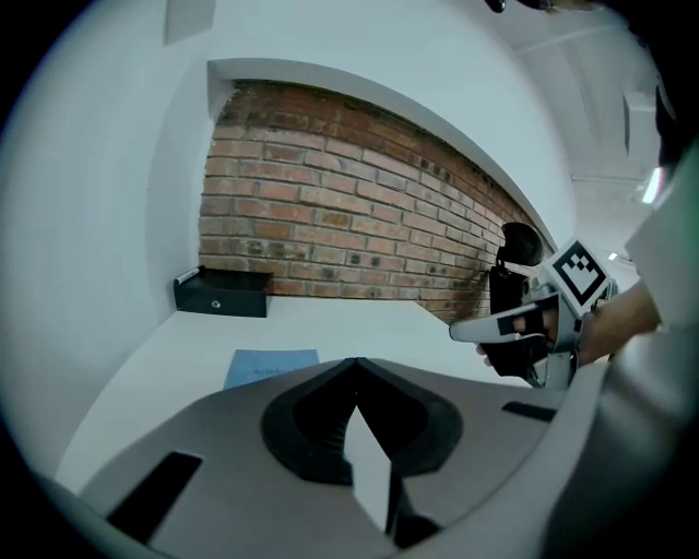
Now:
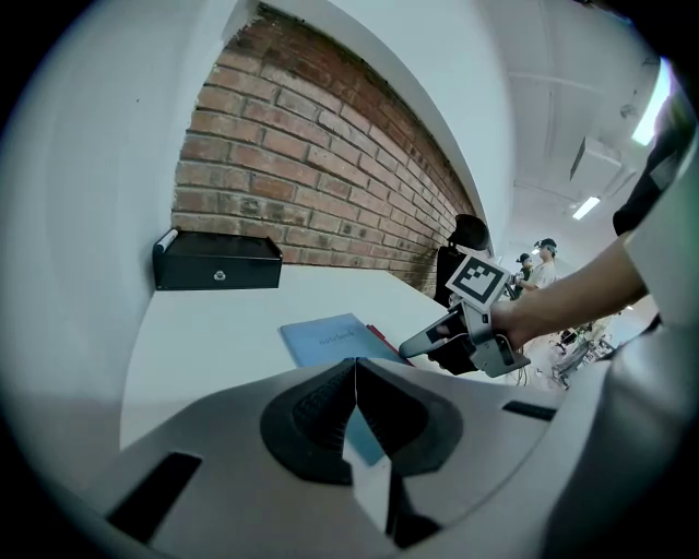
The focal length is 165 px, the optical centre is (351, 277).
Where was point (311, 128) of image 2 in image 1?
[299, 170]
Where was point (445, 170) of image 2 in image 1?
[475, 176]
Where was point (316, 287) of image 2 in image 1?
[305, 320]
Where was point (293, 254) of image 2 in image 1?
[299, 287]
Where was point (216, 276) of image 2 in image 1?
[213, 304]
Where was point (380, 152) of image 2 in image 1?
[381, 174]
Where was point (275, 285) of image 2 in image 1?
[264, 315]
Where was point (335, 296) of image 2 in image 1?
[320, 330]
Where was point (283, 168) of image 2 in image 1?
[279, 211]
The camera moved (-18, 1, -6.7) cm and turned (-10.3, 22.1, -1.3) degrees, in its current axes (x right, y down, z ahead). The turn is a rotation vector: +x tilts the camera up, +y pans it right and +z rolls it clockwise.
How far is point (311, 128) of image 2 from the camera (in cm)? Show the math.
Same point in image 1: (299, 170)
Lens distortion: too large to triangulate
Depth: about 34.7 cm
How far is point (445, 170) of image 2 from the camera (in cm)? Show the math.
Same point in image 1: (475, 176)
Lens distortion: too large to triangulate
Depth: about 79.8 cm
